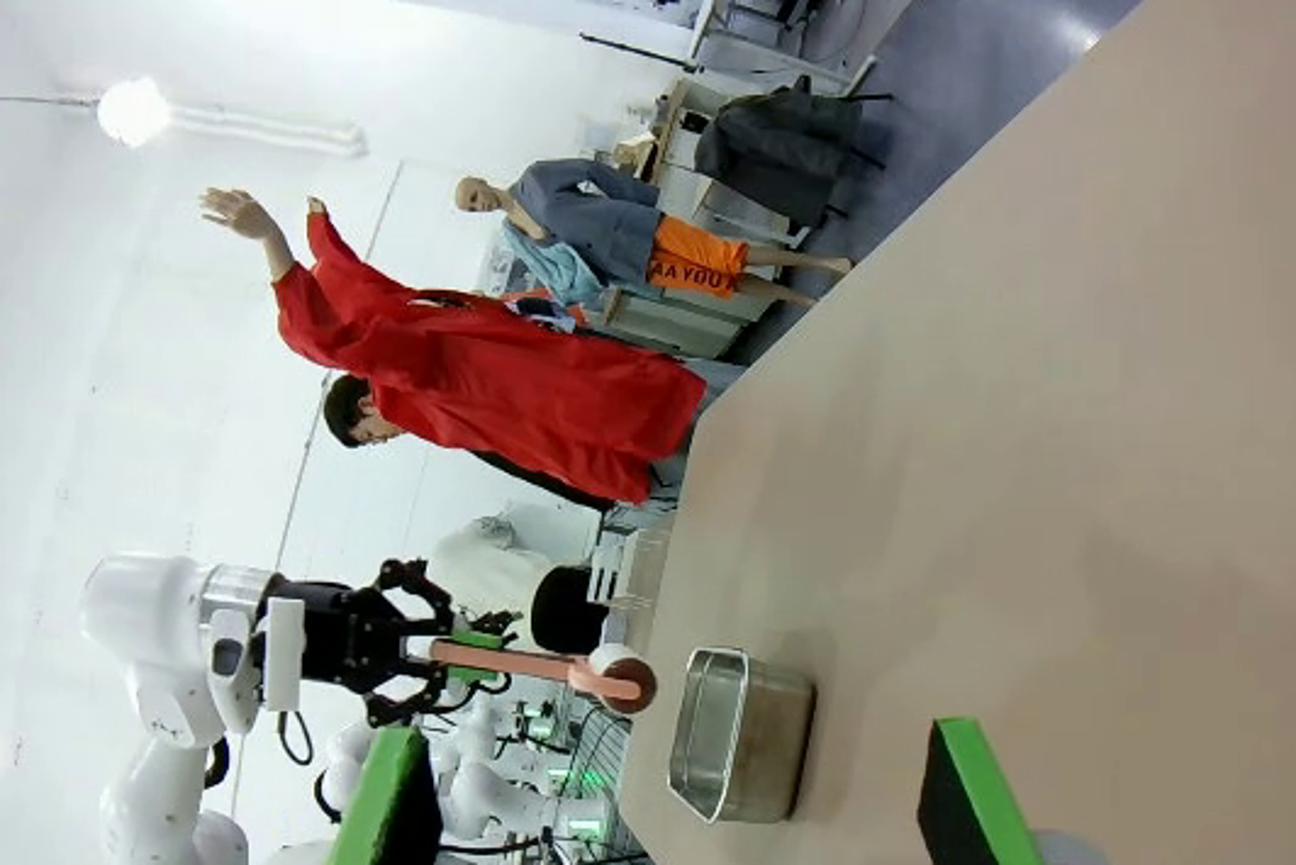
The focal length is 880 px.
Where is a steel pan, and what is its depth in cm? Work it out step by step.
Location: (739, 739)
Endpoints: (726, 820), (756, 660)
Size in the image = sqrt((756 - 726)^2 + (820 - 660)^2) = 163 px
Physical size ≈ 11.3 cm
Distance = focal length * physical size / size in the image = 880 * 11.3 / 163 = 61.0 cm
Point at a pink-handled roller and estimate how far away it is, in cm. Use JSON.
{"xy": [598, 676], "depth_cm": 64.5}
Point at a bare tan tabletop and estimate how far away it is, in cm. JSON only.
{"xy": [1131, 400], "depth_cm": 34.3}
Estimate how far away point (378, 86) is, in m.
3.789
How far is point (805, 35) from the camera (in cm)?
446.6
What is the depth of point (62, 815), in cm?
371.4
